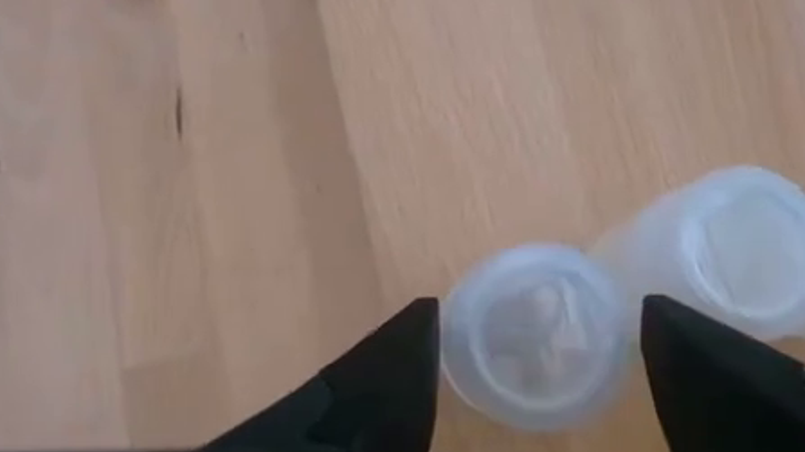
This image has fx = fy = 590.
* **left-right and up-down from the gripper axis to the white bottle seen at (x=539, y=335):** Left by 0.000 m, down by 0.010 m
